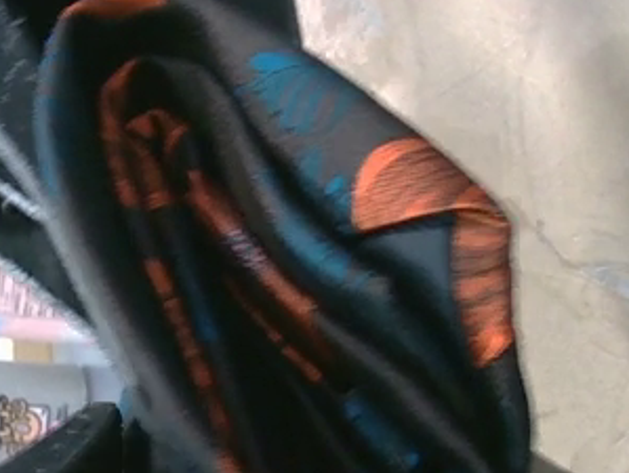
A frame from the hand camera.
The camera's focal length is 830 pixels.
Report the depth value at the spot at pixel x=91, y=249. 10.6 centimeters
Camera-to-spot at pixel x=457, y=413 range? 9.2 centimeters
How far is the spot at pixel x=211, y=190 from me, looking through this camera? 11.7 centimeters
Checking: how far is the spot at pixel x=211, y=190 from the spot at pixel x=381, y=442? 4.3 centimeters
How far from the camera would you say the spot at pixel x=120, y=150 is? 12.0 centimeters
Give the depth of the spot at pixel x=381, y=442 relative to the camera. 9.9 centimeters
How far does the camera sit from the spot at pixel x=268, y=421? 10.1 centimeters
